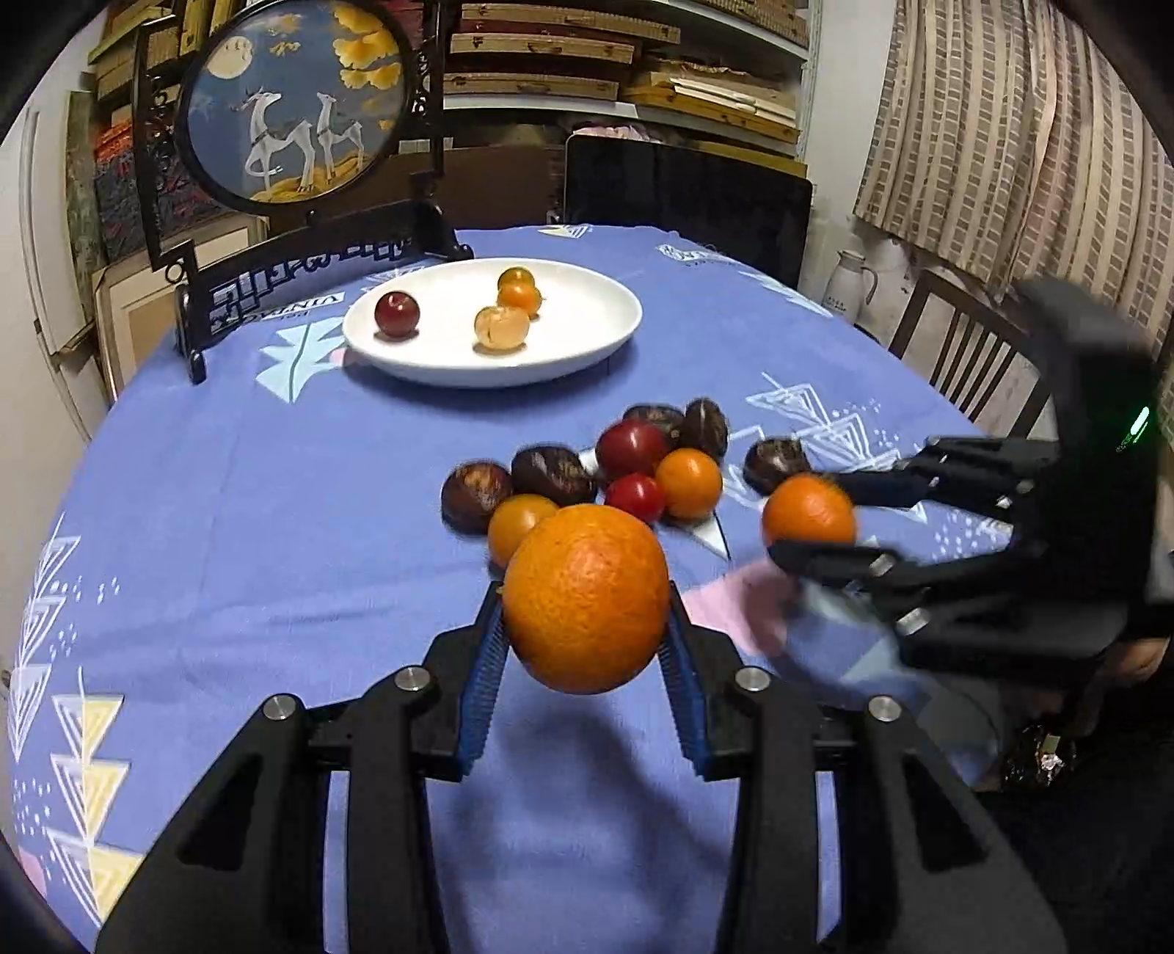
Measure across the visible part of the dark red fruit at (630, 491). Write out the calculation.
Physical size: about 2.9 cm
Opposite edges: (611, 483), (664, 507)
Size in pixels = sqrt((664 - 611)^2 + (507 - 483)^2) = 58 px
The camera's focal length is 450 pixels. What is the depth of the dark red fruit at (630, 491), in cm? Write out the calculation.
Distance from the camera = focal length * physical size / size in pixels = 450 * 2.9 / 58 = 22.5 cm
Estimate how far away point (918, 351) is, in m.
1.125
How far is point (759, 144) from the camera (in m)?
1.234
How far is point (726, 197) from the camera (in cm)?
125.6
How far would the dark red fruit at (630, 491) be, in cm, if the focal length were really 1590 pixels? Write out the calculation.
Distance from the camera = focal length * physical size / size in pixels = 1590 * 2.9 / 58 = 79.5 cm
